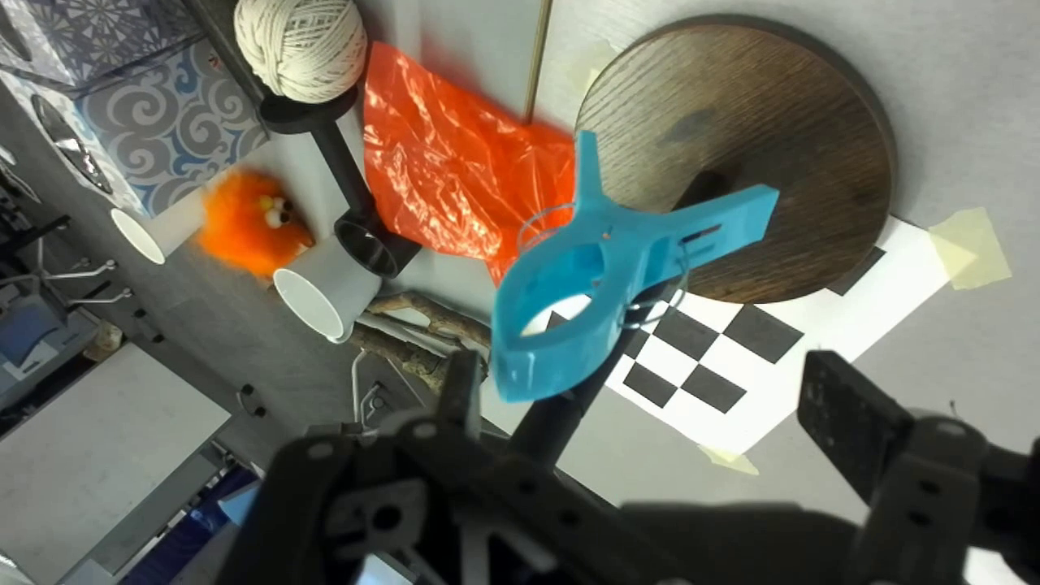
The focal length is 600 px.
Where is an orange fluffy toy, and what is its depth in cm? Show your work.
Pixel: (254, 234)
Edge pixels: (212, 255), (285, 198)
Apparent size = sqrt((285 - 212)**2 + (255 - 198)**2) = 93 px
True size ~ 9.7 cm
Distance from the camera = focal length * true size / apparent size = 600 * 9.7 / 93 = 62.6 cm
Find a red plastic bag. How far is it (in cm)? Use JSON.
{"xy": [467, 171], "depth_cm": 40.7}
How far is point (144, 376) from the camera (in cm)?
494.5
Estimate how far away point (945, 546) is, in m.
0.079
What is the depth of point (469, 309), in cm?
57.0
